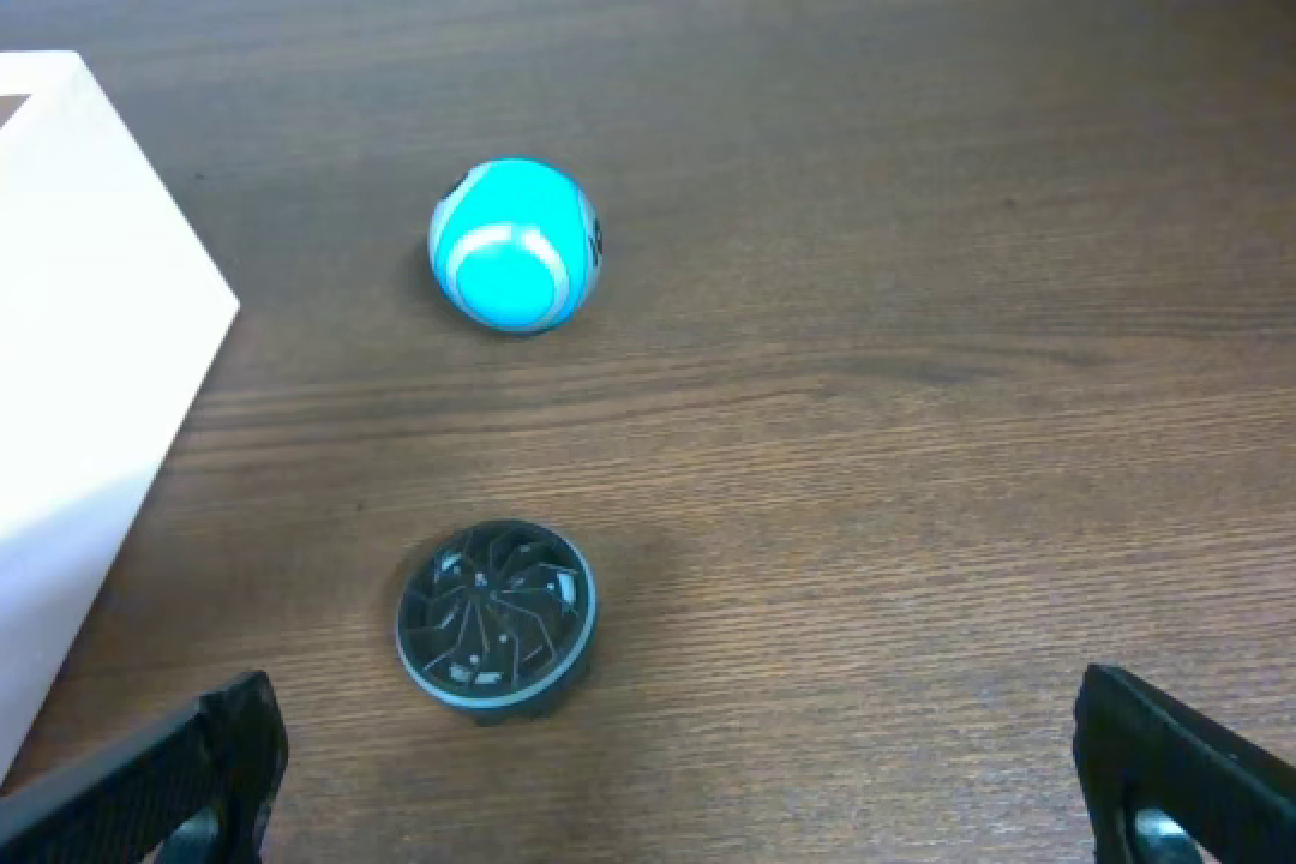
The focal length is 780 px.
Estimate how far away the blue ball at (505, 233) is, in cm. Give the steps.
Actual size ≈ 5.7 cm
Edges: (456, 184), (578, 306)
Apparent size = √((578 − 456)² + (306 − 184)²) = 173 px
Distance from the camera = focal length × actual size / apparent size = 780 × 5.7 / 173 = 25.7 cm
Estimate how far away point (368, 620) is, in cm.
22.9
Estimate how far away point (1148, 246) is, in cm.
31.0
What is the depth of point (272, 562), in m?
0.24
